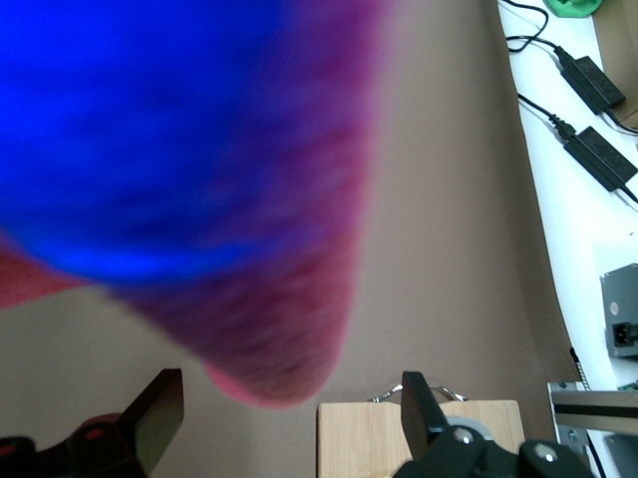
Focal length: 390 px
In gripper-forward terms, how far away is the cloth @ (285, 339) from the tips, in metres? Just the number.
0.126
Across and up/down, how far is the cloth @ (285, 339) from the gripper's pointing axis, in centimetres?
left by 1.5; down by 2.9
